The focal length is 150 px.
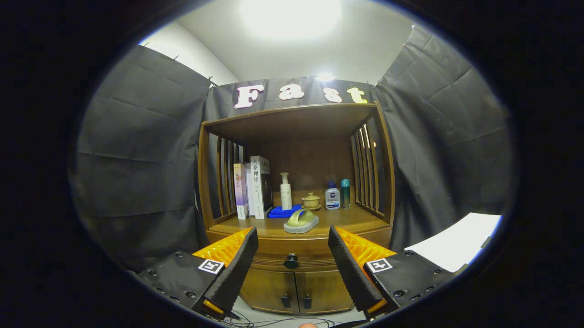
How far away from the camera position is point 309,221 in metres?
0.396

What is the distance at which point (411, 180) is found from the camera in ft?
2.772

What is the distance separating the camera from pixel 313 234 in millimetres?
353

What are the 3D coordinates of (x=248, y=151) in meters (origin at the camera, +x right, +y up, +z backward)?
(-0.243, 0.114, -0.741)

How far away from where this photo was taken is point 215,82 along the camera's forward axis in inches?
55.36

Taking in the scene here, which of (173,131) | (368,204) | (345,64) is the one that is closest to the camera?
(368,204)

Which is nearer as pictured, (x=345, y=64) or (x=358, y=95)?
(x=358, y=95)

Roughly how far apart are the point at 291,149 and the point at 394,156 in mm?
894

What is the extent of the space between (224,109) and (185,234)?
1266mm

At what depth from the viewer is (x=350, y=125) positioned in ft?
1.718

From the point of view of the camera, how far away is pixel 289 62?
1.954 meters

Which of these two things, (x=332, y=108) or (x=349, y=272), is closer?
(x=349, y=272)

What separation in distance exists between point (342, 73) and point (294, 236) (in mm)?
2607

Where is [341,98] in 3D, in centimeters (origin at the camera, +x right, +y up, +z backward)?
(49.6, 88.5, -138.3)

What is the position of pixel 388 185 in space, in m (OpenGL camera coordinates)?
(0.245, -0.047, -0.337)

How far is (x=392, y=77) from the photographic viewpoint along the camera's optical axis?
0.994m

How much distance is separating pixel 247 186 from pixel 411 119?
4.453ft

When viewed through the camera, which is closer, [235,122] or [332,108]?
[332,108]

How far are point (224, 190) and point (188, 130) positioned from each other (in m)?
0.807

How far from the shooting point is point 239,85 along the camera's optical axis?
1.279m

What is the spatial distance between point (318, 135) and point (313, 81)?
1.221 m

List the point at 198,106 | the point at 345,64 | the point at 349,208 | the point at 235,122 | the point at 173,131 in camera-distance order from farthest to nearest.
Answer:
the point at 345,64 → the point at 198,106 → the point at 173,131 → the point at 349,208 → the point at 235,122

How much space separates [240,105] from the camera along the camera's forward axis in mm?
1260
